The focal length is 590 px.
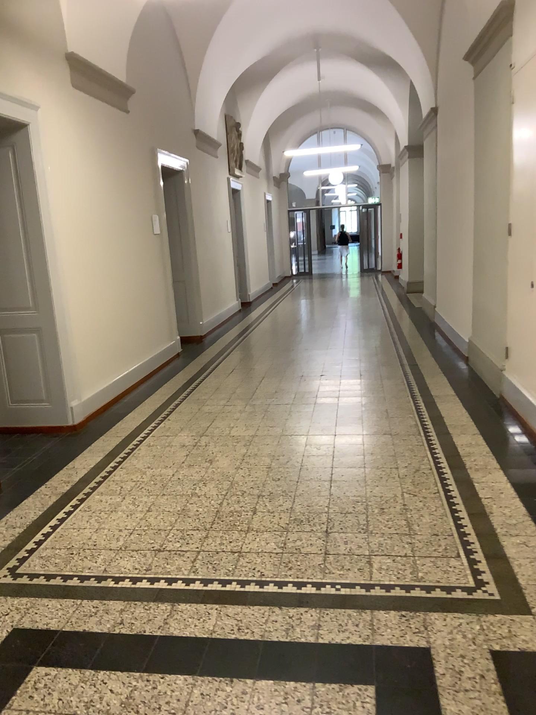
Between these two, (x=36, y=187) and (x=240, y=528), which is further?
(x=36, y=187)

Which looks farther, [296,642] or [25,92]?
[25,92]

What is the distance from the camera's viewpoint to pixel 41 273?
178 inches

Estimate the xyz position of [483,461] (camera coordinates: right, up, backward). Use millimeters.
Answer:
(1315, -648, -3650)

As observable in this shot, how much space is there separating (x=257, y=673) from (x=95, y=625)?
2.32 ft

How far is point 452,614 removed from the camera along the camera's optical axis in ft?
7.45

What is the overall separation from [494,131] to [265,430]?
119 inches

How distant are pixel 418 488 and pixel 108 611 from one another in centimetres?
180

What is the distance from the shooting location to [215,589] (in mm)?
2521

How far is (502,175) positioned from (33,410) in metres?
4.13

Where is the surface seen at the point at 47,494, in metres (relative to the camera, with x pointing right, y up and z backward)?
(-1.34, -0.84, -3.58)

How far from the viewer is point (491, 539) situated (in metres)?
2.79

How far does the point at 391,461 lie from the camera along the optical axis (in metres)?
3.78

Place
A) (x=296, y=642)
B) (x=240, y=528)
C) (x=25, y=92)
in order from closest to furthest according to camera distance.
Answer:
(x=296, y=642) → (x=240, y=528) → (x=25, y=92)

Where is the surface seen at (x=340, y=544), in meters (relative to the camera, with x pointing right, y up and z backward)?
(0.34, -0.90, -2.82)

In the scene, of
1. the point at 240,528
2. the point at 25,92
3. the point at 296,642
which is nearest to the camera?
the point at 296,642

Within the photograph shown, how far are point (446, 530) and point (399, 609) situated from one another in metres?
0.69

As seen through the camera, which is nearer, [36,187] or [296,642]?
[296,642]

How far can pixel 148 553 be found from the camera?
112 inches

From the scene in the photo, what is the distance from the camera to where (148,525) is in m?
3.12

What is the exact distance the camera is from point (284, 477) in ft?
11.9

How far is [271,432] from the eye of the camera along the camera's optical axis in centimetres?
443

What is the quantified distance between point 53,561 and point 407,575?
1640 mm
